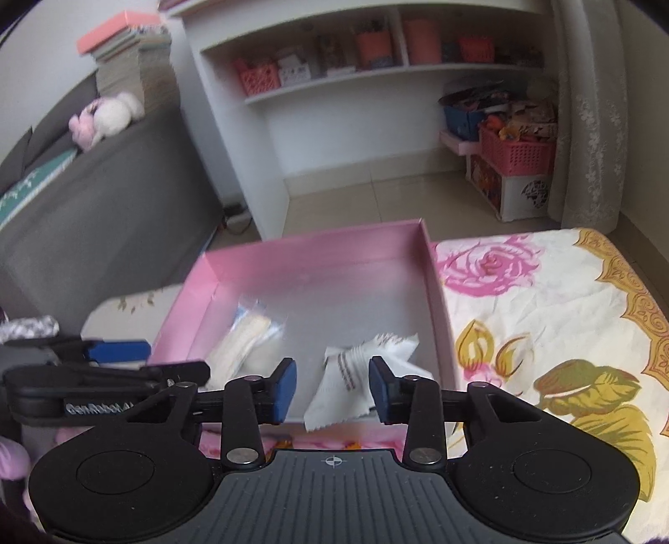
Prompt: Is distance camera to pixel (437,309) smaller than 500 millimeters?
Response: yep

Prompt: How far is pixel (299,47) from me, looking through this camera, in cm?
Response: 70.1 centimeters

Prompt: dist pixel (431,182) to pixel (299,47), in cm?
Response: 66.7 centimeters

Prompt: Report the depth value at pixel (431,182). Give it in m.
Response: 1.075 meters

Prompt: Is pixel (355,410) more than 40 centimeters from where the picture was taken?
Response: nope

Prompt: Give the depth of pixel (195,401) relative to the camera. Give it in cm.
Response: 8.0 centimeters

